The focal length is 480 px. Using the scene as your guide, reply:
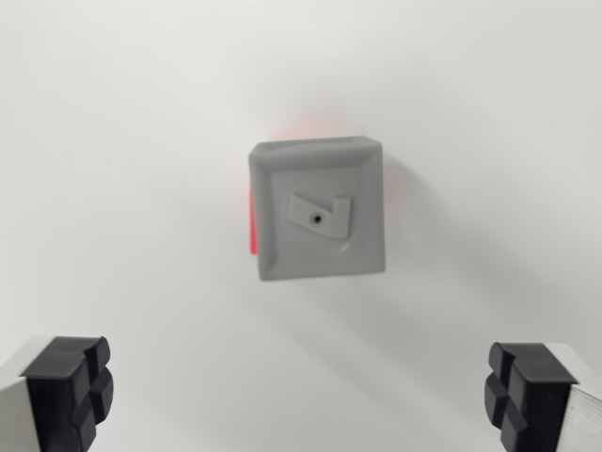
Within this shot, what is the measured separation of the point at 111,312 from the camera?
31.8 cm

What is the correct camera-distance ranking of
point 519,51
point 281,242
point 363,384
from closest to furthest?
point 281,242
point 519,51
point 363,384

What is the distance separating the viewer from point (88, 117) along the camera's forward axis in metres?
0.284

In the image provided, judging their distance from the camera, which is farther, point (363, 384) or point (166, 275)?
point (363, 384)

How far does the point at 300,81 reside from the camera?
0.277 m

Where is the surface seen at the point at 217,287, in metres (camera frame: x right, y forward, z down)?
(-0.060, 0.313, 0.039)

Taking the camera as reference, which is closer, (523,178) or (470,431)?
(523,178)

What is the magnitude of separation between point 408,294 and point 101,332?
20.7 cm

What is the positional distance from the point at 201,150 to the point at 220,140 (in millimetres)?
13

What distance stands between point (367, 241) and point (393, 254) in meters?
0.116

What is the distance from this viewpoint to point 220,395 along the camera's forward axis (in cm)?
33.4

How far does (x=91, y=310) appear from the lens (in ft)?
1.042

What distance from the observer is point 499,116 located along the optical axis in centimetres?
28.3

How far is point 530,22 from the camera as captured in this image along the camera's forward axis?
26.9 cm

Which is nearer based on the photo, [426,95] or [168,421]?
[426,95]

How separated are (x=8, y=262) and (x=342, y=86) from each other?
9.41 inches

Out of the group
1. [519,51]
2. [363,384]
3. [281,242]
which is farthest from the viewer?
[363,384]

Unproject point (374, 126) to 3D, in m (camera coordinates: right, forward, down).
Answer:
(0.040, 0.284, -0.060)

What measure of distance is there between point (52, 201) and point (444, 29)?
256 millimetres

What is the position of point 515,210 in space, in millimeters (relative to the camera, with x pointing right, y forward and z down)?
(129, 298, -11)

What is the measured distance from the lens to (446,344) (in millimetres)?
323

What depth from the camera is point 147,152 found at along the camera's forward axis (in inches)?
11.38

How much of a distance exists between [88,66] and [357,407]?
27.9 centimetres
